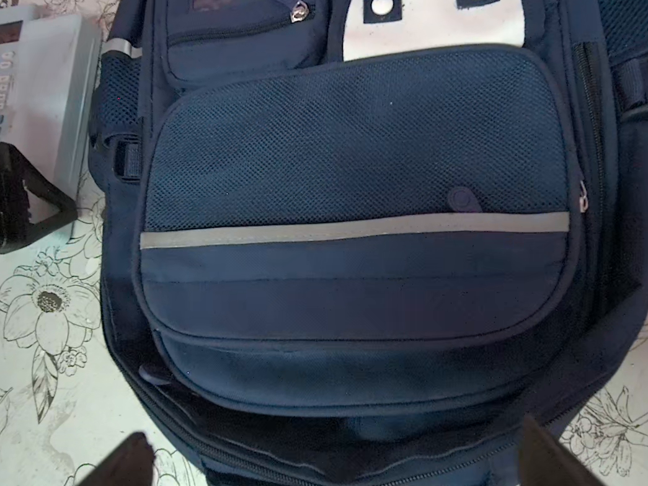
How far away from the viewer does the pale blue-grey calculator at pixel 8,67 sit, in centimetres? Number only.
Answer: 39
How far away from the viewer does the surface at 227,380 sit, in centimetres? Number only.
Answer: 23
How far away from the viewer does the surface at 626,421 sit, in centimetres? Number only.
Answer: 24
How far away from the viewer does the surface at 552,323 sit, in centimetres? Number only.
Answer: 20
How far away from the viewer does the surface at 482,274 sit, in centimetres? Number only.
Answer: 20
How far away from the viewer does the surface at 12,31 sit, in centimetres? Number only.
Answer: 40
